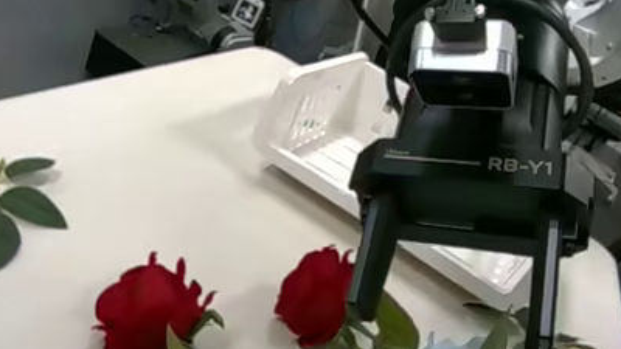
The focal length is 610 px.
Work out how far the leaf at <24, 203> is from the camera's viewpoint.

about 50.2cm

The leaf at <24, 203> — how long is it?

about 5.2cm

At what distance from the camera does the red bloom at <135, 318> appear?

about 38.7cm

